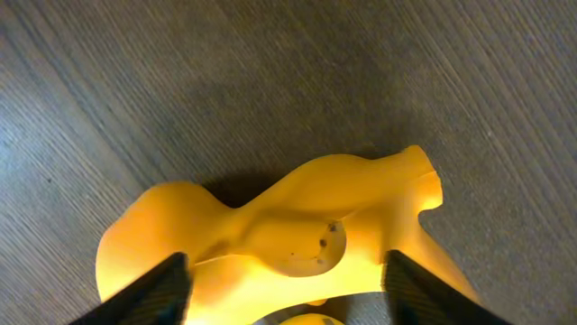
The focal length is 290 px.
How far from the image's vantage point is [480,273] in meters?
0.174

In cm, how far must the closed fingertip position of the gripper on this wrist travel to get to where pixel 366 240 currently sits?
2.9

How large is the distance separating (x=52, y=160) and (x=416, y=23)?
0.695 ft

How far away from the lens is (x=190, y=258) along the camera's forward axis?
101 mm

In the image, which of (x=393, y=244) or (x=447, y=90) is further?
(x=447, y=90)

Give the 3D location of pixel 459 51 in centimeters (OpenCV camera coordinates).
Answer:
(9.6, -6.3, 16.3)

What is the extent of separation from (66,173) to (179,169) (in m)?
0.061

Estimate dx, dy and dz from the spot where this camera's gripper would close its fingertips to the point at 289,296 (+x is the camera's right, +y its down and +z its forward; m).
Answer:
(0.001, 0.016, 0.013)

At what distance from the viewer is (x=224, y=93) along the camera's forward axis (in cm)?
15.8

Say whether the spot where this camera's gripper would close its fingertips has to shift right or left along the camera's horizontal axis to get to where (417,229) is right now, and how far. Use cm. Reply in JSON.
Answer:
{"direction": "right", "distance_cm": 5.0}

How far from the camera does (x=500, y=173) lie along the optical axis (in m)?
0.170

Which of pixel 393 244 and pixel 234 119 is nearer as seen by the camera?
pixel 393 244

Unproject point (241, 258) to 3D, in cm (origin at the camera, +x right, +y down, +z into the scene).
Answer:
(-1.6, 3.1, 9.6)

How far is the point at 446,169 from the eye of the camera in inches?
6.61

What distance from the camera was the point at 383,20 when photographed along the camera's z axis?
16.0 centimetres

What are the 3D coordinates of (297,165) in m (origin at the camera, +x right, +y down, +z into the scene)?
(0.005, 0.001, 0.163)

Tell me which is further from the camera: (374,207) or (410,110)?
(410,110)

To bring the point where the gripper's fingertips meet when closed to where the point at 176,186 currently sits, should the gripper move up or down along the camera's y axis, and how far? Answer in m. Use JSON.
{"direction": "up", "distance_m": 0.024}

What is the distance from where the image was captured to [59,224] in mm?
159

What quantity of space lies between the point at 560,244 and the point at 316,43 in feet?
0.618

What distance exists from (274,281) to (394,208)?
0.050 metres

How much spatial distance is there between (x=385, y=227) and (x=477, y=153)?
10.3 centimetres

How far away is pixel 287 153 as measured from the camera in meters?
0.162

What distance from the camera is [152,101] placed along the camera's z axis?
15.6cm

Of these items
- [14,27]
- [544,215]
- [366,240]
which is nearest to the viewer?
[366,240]

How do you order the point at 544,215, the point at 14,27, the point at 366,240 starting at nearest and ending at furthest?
the point at 366,240 → the point at 14,27 → the point at 544,215

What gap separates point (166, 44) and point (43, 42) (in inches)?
2.47
